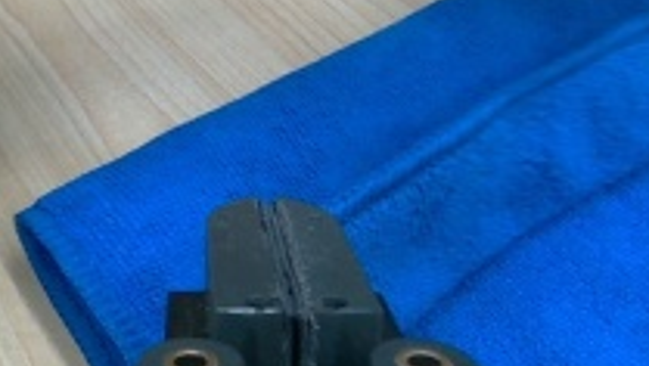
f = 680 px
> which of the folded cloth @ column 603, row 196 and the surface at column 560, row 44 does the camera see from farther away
That would be the surface at column 560, row 44.
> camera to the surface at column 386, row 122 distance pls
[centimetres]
About 21.6 centimetres.
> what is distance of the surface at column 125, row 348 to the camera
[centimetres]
About 15.3 centimetres from the camera.
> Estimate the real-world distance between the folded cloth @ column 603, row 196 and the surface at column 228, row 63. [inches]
That's roughly 4.8 inches.
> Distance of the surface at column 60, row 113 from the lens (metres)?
Looks like 0.205 metres.
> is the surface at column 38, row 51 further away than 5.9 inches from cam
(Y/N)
Y
